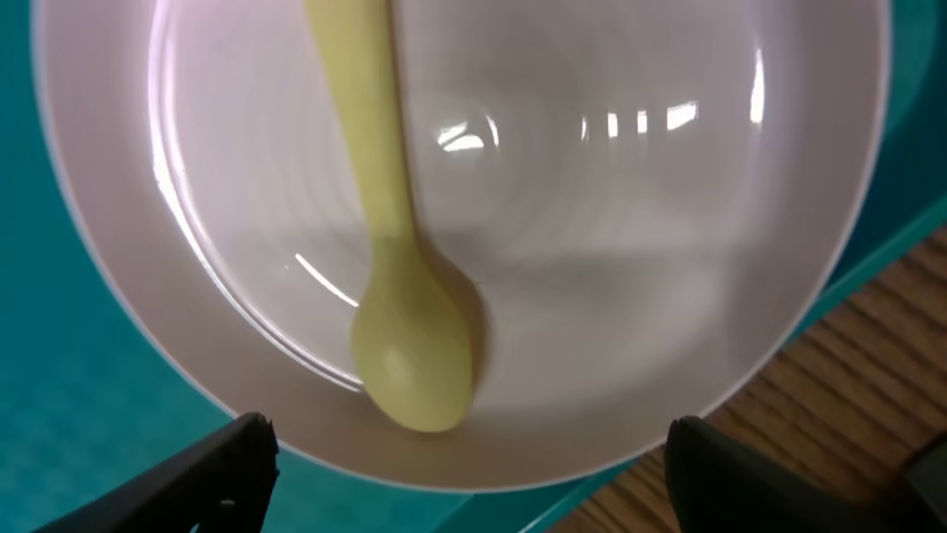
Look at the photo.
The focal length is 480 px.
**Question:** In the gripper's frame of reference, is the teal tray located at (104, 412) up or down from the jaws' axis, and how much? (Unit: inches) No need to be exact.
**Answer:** 2 in down.

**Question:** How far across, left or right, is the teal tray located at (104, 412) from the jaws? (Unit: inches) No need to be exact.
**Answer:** 5 in left.

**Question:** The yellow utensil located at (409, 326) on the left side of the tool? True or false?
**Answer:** True.

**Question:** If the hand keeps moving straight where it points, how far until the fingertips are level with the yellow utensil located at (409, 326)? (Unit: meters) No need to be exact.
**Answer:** About 0.04 m.

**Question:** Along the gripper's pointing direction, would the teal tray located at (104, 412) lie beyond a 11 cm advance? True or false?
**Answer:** False.

